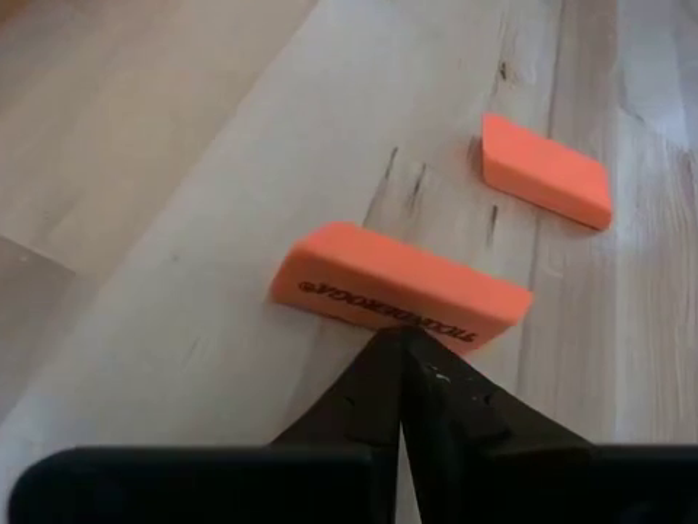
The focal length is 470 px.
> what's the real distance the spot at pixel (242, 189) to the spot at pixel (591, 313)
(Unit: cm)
10.5
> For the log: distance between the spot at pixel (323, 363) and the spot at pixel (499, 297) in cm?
4.2
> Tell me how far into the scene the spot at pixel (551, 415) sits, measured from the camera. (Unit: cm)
11.8
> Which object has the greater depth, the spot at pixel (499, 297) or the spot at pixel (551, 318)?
spot at pixel (551, 318)
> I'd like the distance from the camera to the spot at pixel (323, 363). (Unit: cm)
10.5
